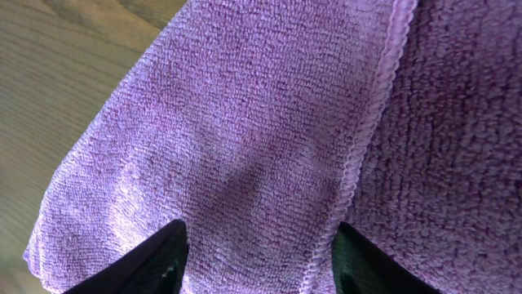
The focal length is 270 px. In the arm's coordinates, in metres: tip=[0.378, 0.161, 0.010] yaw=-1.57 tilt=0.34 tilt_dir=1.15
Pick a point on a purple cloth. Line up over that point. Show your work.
Purple cloth: at (222, 145)
Where the gripper would land: (264, 230)
Error right in the picture ≈ -0.019 m
Error up in the picture ≈ 0.030 m
Picture right, in the arm's axes = (cos(yaw), sin(yaw)) = (cos(-1.57), sin(-1.57)) = (0.001, -1.000)
Picture up, in the arm's axes = (-sin(yaw), cos(yaw)) = (1.000, 0.001)
Move = error right × picture right + error up × picture up = -0.019 × (0.001, -1.000) + 0.030 × (1.000, 0.001) = (0.030, 0.019) m
Target = tip + move = (0.378, 0.161) + (0.030, 0.019) = (0.408, 0.180) m
Length of the move = √(0.030² + 0.019²) = 0.036 m
Already lined up (within 0.02 m)? 0.036 ≥ 0.02, so no
